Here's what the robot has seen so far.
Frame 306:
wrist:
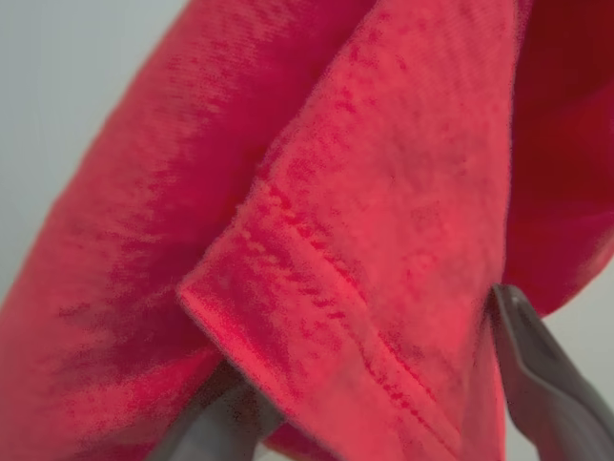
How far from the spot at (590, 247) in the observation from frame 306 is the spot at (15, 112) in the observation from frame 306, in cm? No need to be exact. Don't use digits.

fifty-seven centimetres

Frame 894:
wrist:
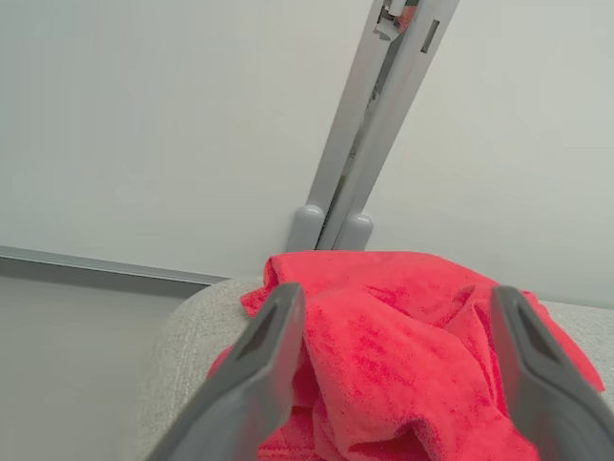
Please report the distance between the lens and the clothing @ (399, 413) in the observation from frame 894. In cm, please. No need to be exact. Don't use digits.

fifteen centimetres

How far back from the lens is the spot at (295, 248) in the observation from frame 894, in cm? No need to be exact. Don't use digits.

sixty-seven centimetres

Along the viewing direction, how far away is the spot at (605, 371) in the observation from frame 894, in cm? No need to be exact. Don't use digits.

thirty-five centimetres

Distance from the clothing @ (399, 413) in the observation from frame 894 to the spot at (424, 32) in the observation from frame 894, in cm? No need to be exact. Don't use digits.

forty-five centimetres

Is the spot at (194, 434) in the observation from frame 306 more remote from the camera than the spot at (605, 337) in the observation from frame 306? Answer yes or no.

no

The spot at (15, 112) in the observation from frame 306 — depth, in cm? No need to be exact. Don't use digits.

fifty-three centimetres

